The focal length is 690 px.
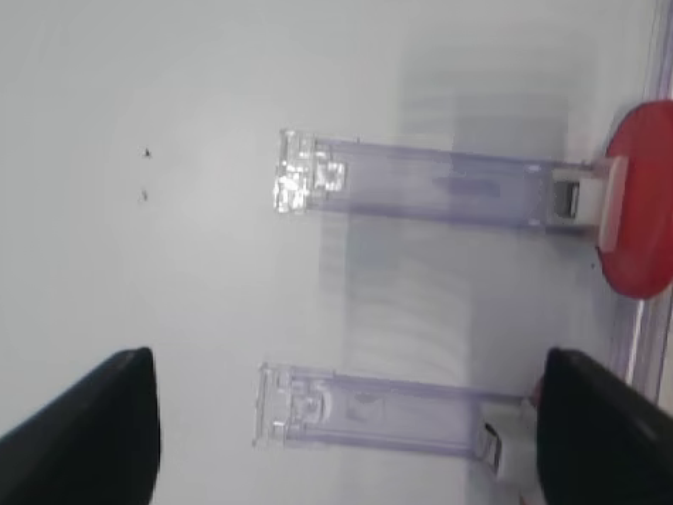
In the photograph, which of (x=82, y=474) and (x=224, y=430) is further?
(x=224, y=430)

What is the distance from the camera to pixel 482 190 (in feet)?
1.071

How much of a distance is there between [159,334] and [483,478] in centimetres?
17.3

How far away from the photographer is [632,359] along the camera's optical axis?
13.23 inches

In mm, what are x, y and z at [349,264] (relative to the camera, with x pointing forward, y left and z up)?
(333, -6, -6)

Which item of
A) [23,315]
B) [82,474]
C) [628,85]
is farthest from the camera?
[23,315]

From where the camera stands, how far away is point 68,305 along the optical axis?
13.40 inches

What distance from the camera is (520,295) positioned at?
33.3 centimetres

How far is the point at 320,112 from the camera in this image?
323 millimetres

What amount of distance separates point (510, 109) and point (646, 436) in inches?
9.94

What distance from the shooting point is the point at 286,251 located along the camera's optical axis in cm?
33.3

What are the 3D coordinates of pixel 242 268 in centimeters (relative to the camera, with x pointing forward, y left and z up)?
(33.5, 4.5, -0.8)

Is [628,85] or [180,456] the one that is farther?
[180,456]

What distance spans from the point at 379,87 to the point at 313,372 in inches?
5.52

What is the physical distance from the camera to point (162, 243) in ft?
1.098

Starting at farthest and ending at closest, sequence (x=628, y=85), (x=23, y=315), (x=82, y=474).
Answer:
(x=23, y=315), (x=628, y=85), (x=82, y=474)

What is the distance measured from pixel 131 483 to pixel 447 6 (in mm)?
267

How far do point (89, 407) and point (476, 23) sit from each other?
272 mm

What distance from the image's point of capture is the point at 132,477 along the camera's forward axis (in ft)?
0.360

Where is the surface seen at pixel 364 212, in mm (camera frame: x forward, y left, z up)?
(330, -14, 19)

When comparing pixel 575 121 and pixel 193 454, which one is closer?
pixel 575 121

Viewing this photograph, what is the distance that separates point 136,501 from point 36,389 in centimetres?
26.3

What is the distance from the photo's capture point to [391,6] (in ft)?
1.035
